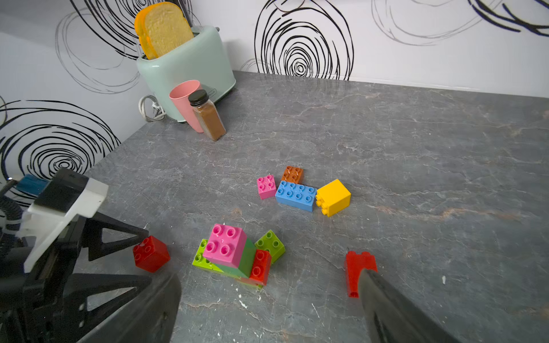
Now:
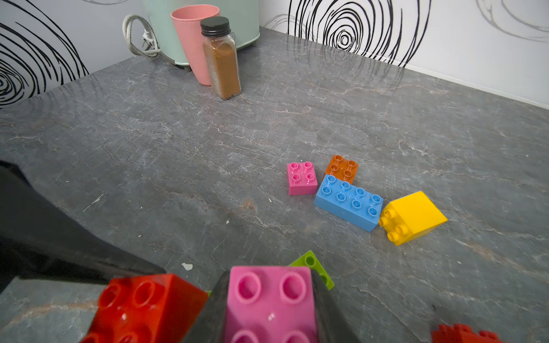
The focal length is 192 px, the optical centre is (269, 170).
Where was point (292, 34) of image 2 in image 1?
[261, 72]
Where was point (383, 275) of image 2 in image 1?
[319, 236]
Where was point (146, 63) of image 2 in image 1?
[158, 125]
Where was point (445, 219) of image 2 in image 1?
[349, 193]
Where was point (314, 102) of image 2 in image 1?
[278, 127]
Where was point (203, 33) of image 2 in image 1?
[191, 105]
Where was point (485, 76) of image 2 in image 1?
[405, 75]
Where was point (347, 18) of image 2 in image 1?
[298, 53]
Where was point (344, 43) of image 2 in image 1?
[301, 70]
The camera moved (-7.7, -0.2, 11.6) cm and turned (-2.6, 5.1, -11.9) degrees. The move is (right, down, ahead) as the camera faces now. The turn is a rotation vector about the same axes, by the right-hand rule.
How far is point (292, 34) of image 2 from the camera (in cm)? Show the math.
In image 1: (261, 72)
Lens distortion: small, but non-square pixels can throw off triangulation
Estimated depth ≈ 52.8 cm
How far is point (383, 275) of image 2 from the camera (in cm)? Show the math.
In image 1: (319, 236)
Lens distortion: small, but non-square pixels can throw off triangulation
Estimated depth ≈ 17.8 cm
